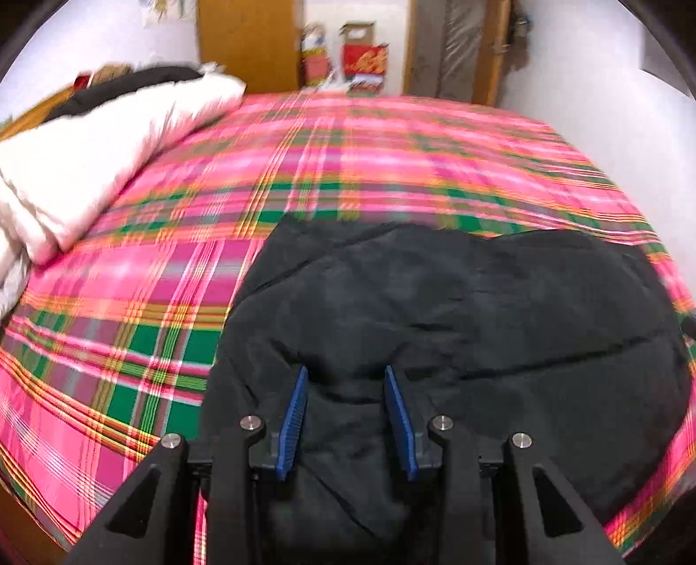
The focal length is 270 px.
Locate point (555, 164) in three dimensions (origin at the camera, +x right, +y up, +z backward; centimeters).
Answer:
(59.1, 34.9, -55.3)

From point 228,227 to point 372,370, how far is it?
291 millimetres

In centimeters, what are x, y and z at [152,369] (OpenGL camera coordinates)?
(-18.3, -7.9, -19.6)

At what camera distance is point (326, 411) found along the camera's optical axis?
0.109 meters

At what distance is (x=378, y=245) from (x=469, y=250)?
6.1cm

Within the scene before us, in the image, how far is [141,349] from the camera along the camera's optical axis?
20.8cm

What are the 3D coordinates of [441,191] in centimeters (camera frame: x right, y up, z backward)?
(14.6, 14.4, -39.4)

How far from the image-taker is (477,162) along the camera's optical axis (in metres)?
0.490

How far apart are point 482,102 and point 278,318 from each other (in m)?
2.907

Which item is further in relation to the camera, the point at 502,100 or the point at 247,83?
the point at 502,100

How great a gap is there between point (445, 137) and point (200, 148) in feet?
2.010

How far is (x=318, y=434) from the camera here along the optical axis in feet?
0.329

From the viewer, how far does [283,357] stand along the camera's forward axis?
0.410 feet

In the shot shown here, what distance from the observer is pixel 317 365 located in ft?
0.401

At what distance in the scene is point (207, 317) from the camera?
9.41 inches

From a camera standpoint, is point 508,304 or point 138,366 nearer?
point 508,304

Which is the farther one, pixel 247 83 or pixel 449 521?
pixel 247 83

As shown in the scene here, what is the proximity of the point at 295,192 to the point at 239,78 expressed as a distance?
2.153 metres

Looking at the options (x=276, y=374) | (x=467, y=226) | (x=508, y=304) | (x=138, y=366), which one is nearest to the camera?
(x=276, y=374)

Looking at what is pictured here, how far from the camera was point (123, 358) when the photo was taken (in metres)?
0.197

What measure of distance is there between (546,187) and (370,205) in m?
0.433

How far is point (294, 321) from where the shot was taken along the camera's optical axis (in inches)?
5.32

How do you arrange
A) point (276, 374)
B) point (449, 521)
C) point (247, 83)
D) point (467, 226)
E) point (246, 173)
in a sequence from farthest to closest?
point (247, 83), point (246, 173), point (467, 226), point (276, 374), point (449, 521)
